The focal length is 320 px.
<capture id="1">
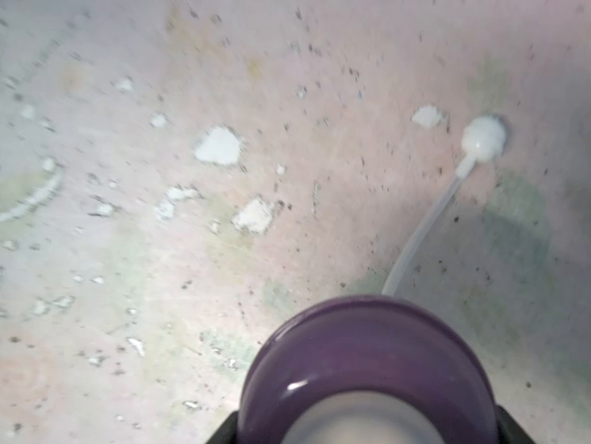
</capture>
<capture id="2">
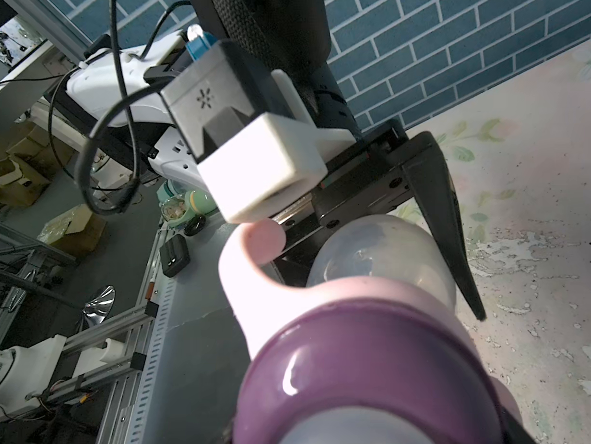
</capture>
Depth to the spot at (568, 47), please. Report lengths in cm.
56.6

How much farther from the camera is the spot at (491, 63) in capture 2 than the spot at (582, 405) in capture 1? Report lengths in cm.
47.1

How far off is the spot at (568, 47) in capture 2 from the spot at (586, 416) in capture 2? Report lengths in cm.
64.1

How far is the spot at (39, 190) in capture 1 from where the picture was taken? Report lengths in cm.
18.3

